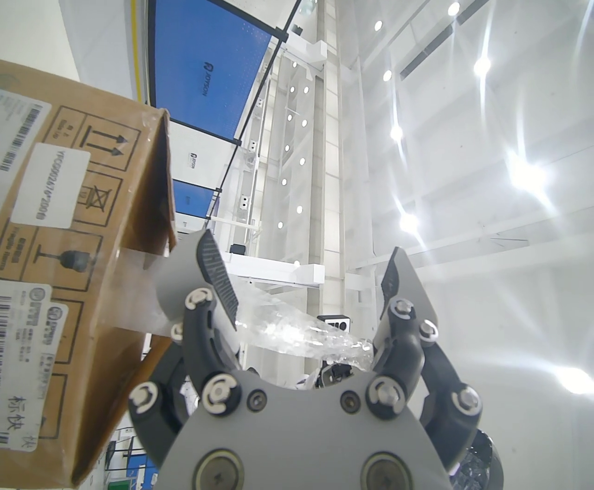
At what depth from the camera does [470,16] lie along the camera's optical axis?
11.967 ft

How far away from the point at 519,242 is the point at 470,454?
418.3 centimetres

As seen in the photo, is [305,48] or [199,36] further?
[305,48]

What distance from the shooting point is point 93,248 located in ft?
0.351

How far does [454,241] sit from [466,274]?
60.5cm

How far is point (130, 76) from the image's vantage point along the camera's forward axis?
6.114 ft

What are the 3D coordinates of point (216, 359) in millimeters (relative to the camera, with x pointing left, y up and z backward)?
(28, -37, -70)

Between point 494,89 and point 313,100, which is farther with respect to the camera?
point 313,100

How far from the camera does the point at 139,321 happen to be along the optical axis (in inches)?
4.62

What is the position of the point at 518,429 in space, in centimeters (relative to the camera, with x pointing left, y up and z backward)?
(-308.7, -268.5, -278.9)

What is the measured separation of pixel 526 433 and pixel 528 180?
12.126ft

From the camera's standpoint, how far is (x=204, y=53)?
75.77 inches

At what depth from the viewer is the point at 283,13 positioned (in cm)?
164.5

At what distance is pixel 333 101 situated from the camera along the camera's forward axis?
21.191 ft

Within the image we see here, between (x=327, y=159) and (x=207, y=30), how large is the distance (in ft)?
15.459

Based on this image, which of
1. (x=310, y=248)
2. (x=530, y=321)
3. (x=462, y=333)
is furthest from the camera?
(x=310, y=248)

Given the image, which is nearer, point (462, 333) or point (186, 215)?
point (462, 333)

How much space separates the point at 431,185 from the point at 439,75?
229.0 cm

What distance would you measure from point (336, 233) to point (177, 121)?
4436 millimetres

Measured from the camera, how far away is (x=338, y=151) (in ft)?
20.956

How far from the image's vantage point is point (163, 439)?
0.191ft

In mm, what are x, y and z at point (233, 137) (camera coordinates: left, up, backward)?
(915, 1395, -2847)

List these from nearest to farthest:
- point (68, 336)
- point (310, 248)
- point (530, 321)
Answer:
1. point (68, 336)
2. point (530, 321)
3. point (310, 248)
